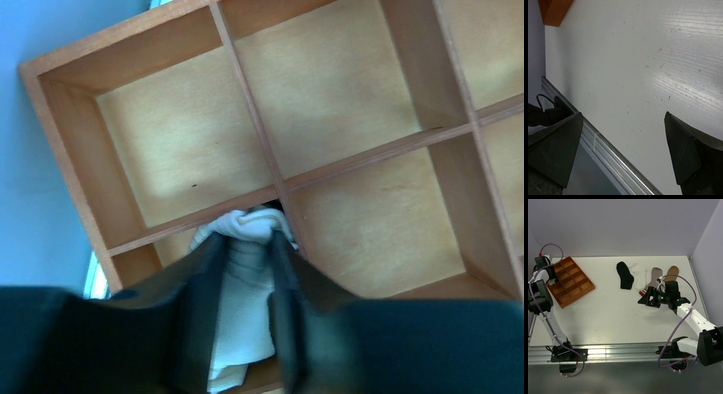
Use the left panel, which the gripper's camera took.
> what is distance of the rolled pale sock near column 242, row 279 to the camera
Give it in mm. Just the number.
146
